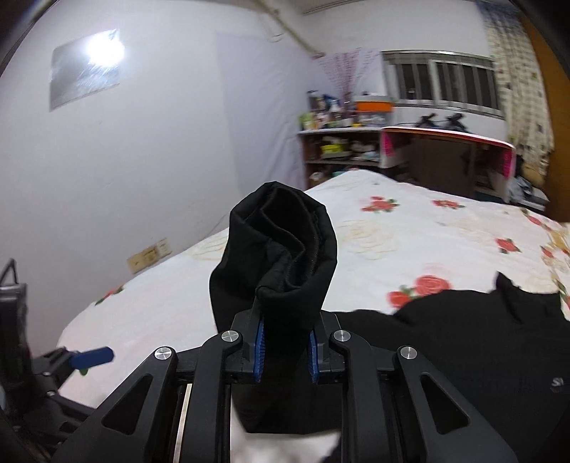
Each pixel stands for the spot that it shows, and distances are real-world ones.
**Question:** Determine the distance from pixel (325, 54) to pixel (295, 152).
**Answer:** 43.6 inches

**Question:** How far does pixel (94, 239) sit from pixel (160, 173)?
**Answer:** 19.2 inches

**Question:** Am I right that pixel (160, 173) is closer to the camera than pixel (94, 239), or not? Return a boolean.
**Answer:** False

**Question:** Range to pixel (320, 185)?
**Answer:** 35.5 inches

